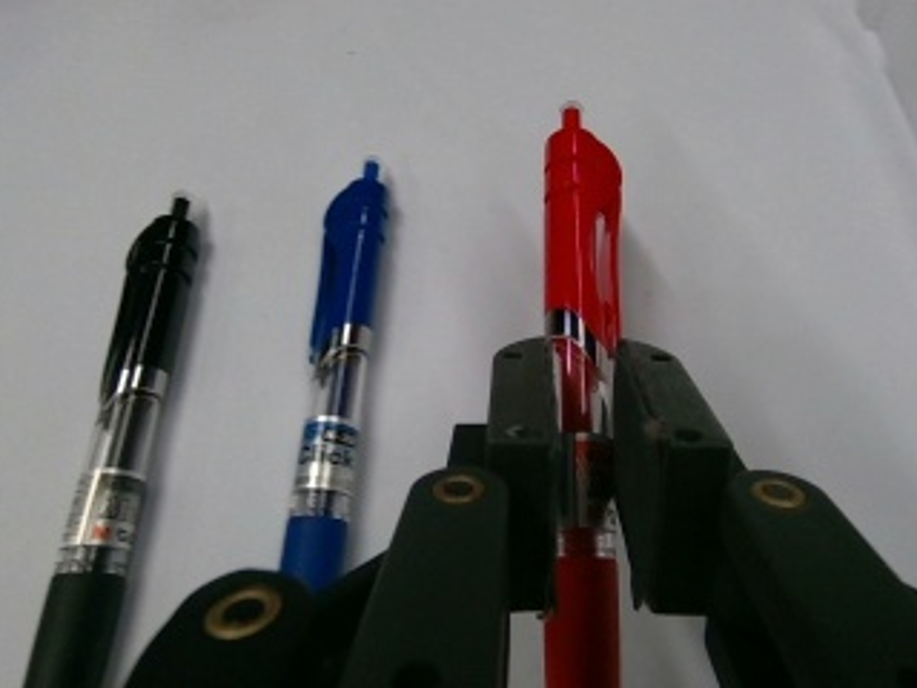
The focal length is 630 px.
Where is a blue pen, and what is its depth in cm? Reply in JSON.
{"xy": [313, 546], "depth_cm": 11.7}
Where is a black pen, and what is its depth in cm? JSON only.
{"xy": [70, 657], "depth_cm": 11.0}
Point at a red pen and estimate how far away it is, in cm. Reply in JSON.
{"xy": [580, 161], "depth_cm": 11.9}
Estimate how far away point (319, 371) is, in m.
0.14
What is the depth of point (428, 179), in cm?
17.2
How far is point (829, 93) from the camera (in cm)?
18.0
